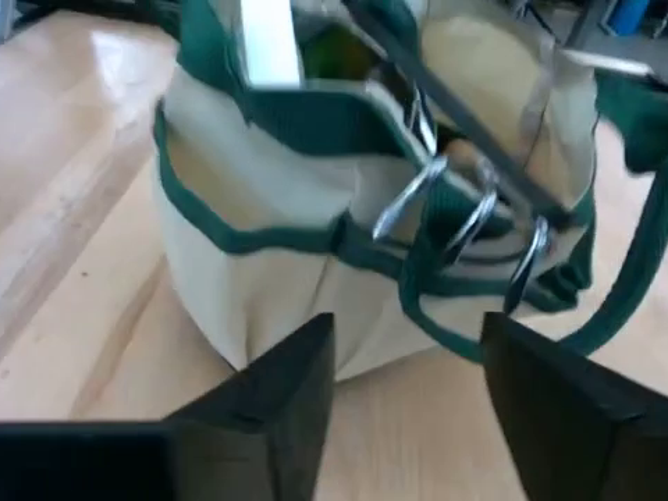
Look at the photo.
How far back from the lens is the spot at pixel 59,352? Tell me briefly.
The depth is 21.1 centimeters.
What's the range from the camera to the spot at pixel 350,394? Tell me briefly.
It's about 21.0 centimeters away.
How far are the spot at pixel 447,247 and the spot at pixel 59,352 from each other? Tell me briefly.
The distance is about 18.6 centimeters.
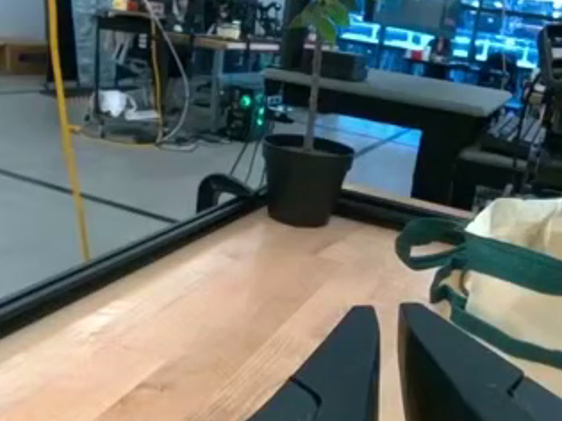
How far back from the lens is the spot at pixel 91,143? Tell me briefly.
The depth is 438.7 centimeters.
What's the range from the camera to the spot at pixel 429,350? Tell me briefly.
It's about 8.2 centimeters away.
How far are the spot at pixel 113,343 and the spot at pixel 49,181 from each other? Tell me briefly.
The distance is about 322.9 centimeters.
